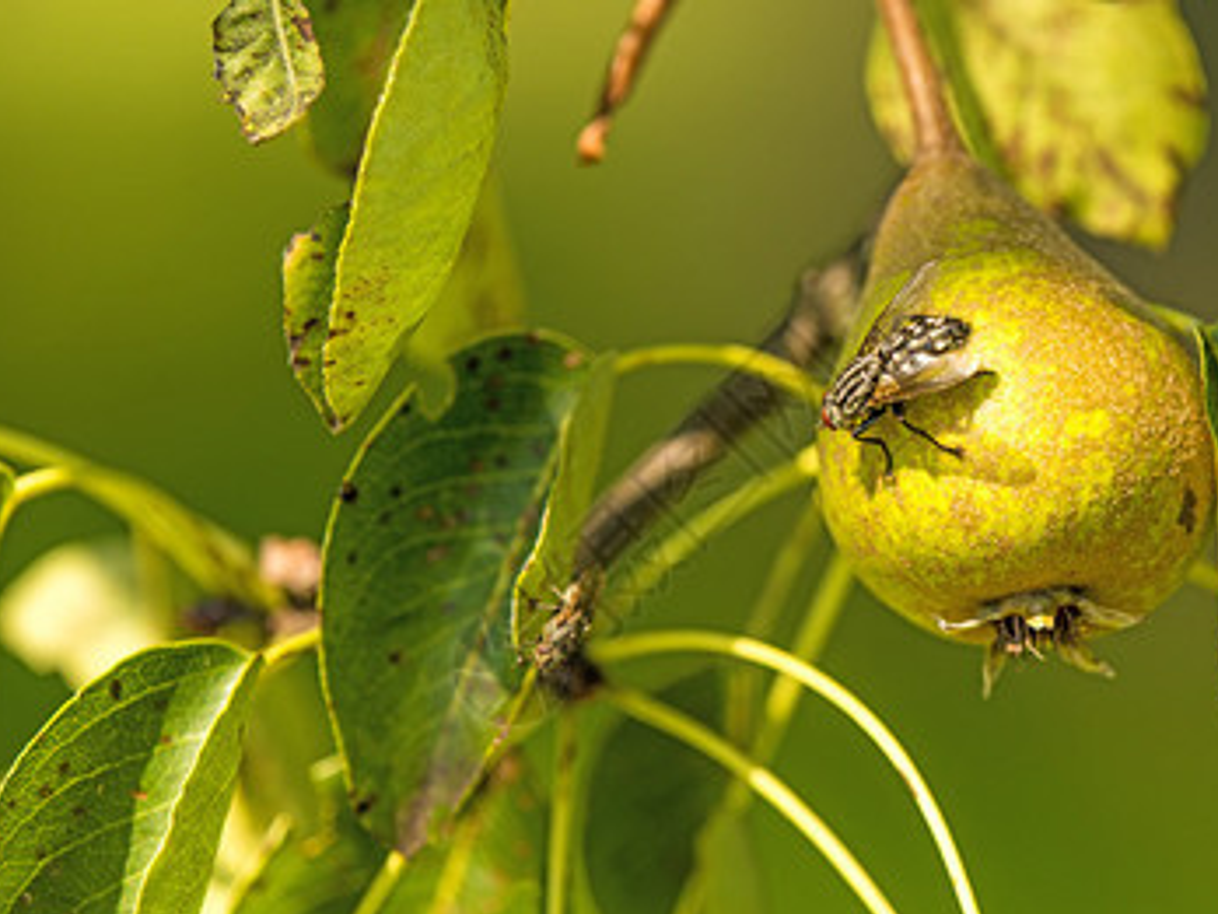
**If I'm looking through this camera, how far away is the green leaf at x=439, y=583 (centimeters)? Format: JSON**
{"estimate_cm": 24.5}

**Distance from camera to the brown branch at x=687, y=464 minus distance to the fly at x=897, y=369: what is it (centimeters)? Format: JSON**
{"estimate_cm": 5.4}

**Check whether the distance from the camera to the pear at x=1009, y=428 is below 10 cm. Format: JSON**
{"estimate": false}

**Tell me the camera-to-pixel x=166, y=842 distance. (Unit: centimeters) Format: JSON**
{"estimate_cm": 22.7}

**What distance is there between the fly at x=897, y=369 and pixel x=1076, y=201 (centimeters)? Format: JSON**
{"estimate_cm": 9.6}

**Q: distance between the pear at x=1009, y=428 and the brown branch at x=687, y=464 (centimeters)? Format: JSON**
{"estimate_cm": 6.2}

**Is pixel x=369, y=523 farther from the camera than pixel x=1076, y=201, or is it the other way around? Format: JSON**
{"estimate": "pixel x=1076, y=201"}

